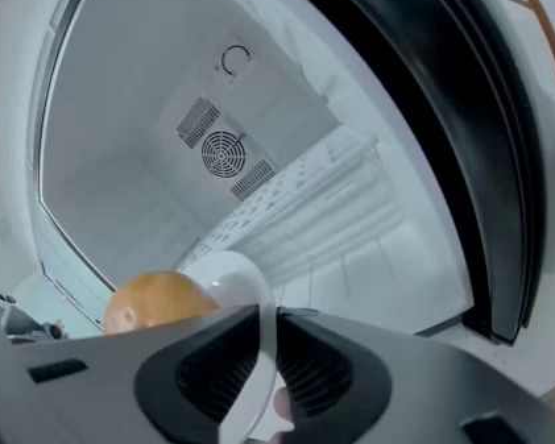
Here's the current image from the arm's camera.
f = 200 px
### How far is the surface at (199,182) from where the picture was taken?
36.1 centimetres

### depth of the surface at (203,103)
28.0 centimetres

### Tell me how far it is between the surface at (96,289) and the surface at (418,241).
247.8 centimetres

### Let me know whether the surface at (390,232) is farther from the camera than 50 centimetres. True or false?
false

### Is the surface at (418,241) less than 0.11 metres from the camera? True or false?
false

